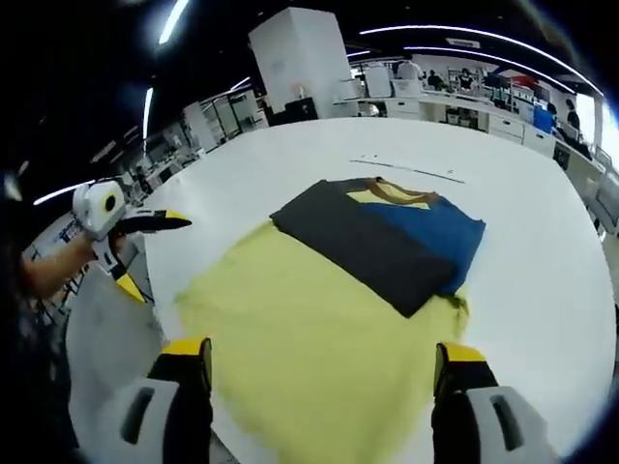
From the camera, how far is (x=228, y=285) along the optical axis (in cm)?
27.7

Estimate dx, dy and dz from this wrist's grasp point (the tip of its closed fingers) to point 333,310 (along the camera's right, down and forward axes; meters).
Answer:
(0.004, 0.013, 0.088)

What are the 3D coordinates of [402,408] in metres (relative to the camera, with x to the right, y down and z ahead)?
(0.072, 0.139, 0.125)

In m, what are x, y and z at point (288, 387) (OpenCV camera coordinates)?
(-0.030, 0.135, 0.163)

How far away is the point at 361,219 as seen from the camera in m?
0.31

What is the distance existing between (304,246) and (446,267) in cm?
19.6

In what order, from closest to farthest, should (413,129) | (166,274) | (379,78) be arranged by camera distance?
1. (166,274)
2. (413,129)
3. (379,78)

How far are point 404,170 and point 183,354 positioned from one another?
479mm

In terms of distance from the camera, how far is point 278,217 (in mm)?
359

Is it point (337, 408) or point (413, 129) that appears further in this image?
point (413, 129)

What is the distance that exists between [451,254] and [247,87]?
623.1 centimetres

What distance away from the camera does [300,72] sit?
1.92m

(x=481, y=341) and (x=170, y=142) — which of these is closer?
(x=481, y=341)

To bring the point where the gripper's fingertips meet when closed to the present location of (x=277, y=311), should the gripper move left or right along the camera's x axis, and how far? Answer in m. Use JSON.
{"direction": "left", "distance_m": 0.061}

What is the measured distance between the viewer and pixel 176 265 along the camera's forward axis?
0.35 metres

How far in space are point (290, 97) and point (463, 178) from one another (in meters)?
2.83

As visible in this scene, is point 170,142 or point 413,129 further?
point 170,142

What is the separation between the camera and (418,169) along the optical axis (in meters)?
0.40

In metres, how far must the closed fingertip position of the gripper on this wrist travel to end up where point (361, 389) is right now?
0.08

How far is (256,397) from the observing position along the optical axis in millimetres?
158

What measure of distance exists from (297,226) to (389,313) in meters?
0.20

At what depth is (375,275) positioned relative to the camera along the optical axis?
232 mm

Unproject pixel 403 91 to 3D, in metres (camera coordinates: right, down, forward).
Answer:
(0.894, -1.658, 1.551)

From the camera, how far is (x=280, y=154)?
2.293ft

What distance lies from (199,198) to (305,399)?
67.0cm

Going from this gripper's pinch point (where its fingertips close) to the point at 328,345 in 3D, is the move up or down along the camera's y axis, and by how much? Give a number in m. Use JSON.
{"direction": "down", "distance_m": 0.043}

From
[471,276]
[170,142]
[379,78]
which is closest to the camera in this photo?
[471,276]
